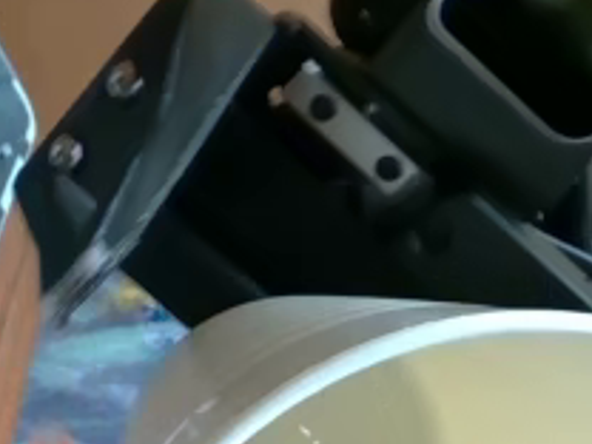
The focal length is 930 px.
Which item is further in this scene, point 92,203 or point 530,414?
point 92,203

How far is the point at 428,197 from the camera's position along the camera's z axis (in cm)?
21.5

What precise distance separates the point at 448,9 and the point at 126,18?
64.0cm

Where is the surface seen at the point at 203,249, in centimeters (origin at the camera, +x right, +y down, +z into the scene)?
(-2.2, 0.6, 21.6)

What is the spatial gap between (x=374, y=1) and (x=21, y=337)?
575 millimetres

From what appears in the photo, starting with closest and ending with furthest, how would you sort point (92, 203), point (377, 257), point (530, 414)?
point (530, 414) → point (92, 203) → point (377, 257)

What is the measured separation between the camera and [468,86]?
0.667ft

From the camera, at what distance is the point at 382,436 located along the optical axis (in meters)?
0.142

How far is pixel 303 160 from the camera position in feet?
0.723

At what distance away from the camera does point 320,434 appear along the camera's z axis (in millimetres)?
142

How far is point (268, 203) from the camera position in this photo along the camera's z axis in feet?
0.723

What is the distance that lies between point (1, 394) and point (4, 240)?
14.9cm

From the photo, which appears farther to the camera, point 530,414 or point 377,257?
point 377,257

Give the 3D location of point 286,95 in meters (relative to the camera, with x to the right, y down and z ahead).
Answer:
(-0.003, -0.029, 0.215)

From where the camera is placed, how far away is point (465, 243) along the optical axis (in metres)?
0.208

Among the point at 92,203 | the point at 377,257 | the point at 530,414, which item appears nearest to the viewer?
the point at 530,414

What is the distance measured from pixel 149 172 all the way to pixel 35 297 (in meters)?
0.692

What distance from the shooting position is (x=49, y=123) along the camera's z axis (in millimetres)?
833

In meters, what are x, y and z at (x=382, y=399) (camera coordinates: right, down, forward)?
(0.012, 0.026, 0.139)

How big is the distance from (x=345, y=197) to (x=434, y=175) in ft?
0.065

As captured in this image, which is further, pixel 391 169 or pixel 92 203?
pixel 391 169

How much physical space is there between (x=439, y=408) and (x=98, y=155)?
0.083 meters

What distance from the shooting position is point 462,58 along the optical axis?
0.200m
